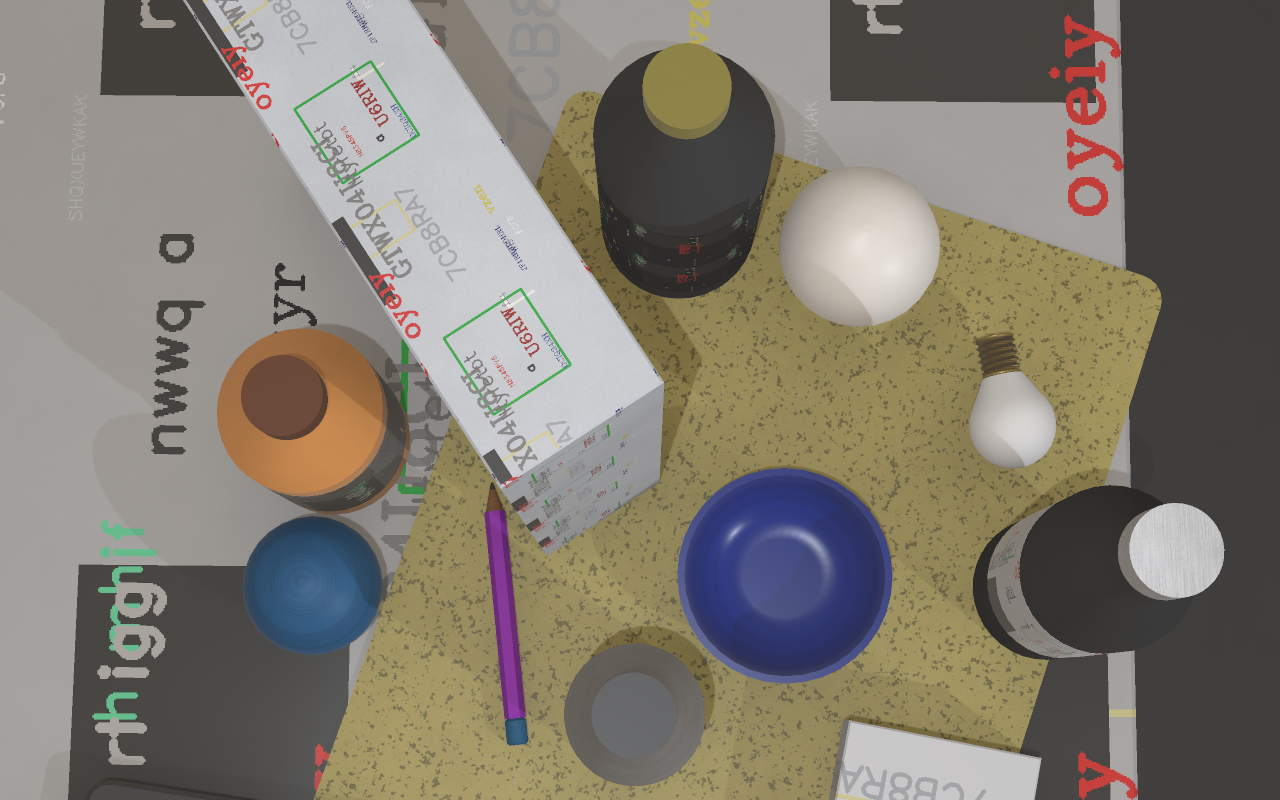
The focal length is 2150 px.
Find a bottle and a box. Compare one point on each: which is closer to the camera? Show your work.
Bottle: pixel (1095, 573), depth ≈ 72.8 cm
Box: pixel (454, 249), depth ≈ 63.2 cm
Compare the depths: 63.2 < 72.8
Closer to the camera: box
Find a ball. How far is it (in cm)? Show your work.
Pixel: (859, 246)
Edges: (802, 302), (915, 189)
Apparent span = √((915 - 802)² + (302 - 189)²) = 160 px
True span ≈ 6.5 cm
Distance from the camera = focal length · true span / apparent span = 2150 · 6.5 / 160 = 87.3 cm
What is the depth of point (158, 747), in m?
0.901
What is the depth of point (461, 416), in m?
0.625
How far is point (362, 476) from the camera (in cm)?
84.2
